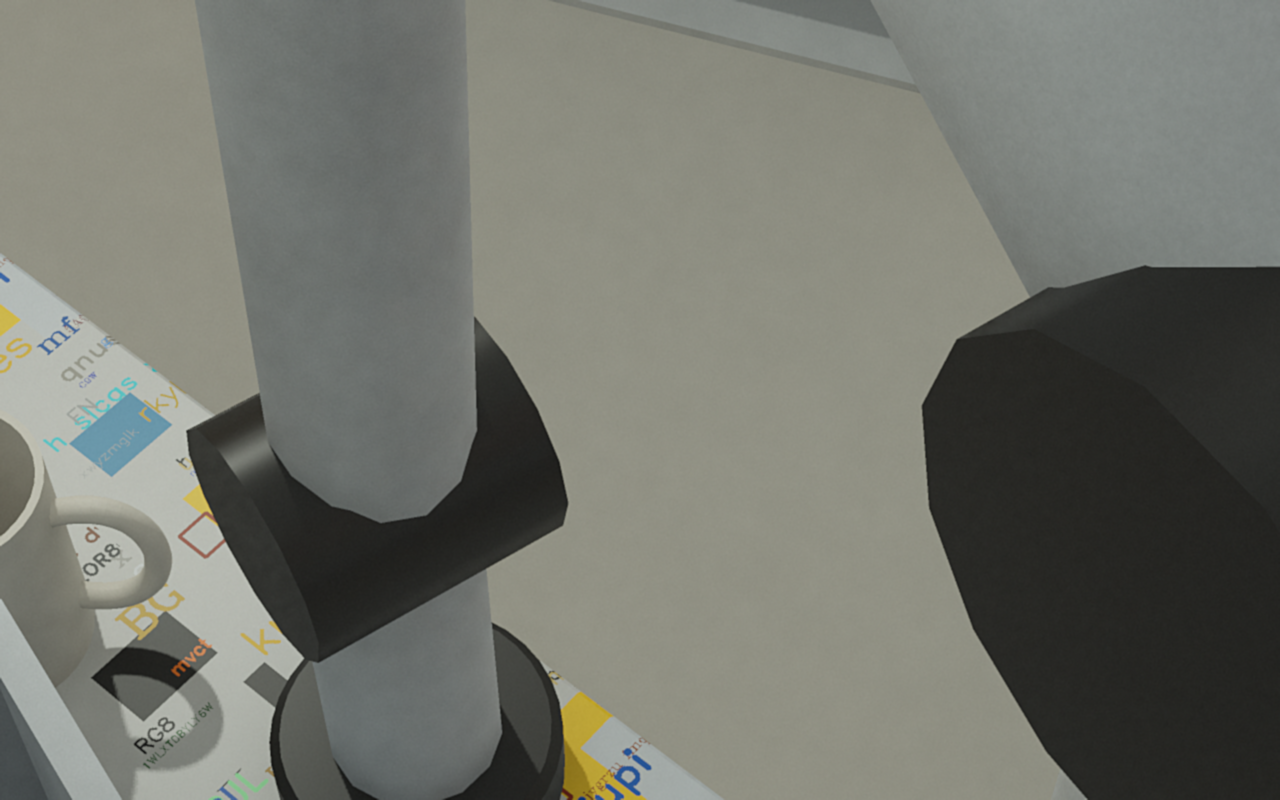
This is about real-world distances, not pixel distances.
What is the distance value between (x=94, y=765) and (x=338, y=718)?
8.6 cm

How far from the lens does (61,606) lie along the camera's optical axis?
2.914 feet

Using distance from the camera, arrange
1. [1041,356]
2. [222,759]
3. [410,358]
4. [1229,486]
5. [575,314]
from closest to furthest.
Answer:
[1229,486] < [1041,356] < [410,358] < [222,759] < [575,314]

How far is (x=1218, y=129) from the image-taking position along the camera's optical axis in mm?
256

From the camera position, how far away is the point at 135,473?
968mm

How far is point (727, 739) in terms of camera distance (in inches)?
69.86

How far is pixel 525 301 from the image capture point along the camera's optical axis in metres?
2.002

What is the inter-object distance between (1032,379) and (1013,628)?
1.77 inches

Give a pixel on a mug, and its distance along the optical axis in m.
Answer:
(50, 558), 0.867 m

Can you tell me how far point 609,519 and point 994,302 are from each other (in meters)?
0.372

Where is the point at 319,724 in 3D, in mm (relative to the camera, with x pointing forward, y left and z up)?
(865, 112, -113)

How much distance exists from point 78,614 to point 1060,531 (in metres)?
0.681

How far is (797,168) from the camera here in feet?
6.837

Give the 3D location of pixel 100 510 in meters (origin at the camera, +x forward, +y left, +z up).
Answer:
(0.858, 0.186, -0.038)

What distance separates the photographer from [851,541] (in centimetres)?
187.1

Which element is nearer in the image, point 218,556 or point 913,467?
point 218,556

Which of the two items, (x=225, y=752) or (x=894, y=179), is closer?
(x=225, y=752)

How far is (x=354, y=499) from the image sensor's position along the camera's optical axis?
68.8 centimetres
